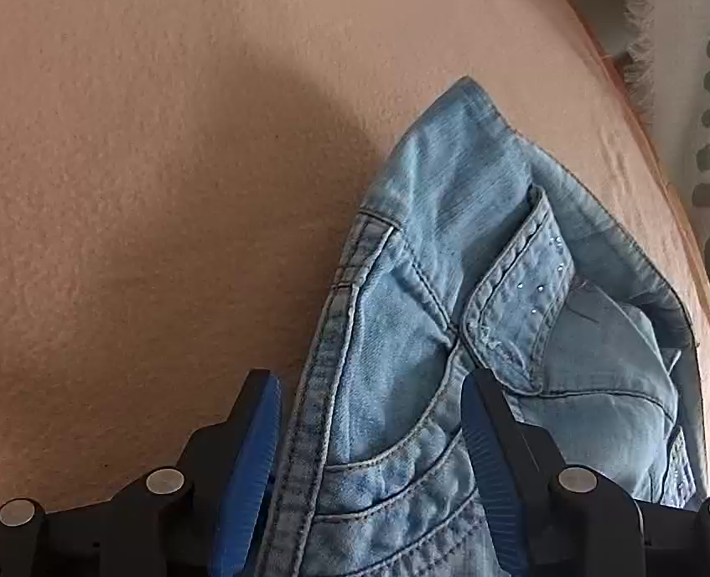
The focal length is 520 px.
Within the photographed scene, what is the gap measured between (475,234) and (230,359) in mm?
104

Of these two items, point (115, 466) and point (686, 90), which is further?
point (686, 90)

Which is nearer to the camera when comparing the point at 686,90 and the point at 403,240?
the point at 403,240

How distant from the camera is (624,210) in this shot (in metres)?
0.36

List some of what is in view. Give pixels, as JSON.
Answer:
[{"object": "pants", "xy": [465, 364]}]

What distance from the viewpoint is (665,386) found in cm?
21.1

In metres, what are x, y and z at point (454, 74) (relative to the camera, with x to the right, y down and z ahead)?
(0.058, -0.124, 0.278)

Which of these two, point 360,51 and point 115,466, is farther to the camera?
point 360,51

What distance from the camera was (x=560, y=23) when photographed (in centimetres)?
41.6

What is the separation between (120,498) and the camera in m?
0.07

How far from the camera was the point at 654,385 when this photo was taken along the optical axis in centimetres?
20.8

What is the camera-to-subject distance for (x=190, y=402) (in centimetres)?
14.6

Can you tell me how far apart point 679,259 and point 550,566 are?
44.1 cm

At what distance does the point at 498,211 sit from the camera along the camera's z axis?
0.665ft

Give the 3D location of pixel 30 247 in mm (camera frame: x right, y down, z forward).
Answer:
(-95, -10, 129)

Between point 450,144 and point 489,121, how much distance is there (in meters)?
0.02

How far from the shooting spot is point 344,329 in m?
0.14

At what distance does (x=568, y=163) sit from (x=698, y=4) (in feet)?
1.09
